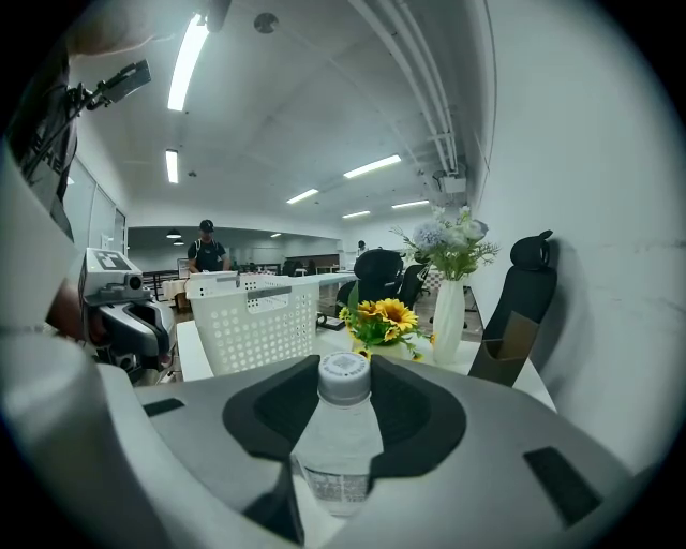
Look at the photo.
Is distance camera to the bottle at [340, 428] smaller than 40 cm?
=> yes
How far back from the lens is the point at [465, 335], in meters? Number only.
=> 1.974
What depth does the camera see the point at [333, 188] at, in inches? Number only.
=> 201.0
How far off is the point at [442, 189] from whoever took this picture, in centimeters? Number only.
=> 360.7
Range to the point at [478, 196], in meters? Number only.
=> 2.485
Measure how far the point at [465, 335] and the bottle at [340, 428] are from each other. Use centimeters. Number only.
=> 257.0
